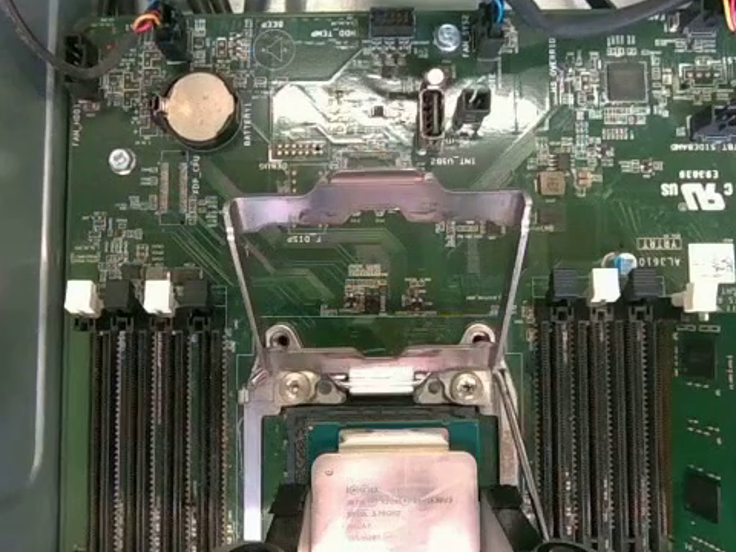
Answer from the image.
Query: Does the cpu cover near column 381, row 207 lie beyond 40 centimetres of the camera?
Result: No
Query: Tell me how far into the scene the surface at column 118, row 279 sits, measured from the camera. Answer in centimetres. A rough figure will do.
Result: 16
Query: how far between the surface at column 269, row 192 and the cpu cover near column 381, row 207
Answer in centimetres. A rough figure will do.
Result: 3
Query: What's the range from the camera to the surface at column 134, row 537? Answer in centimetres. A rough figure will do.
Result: 17
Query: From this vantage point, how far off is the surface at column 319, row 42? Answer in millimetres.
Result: 177
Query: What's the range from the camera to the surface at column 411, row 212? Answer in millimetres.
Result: 173
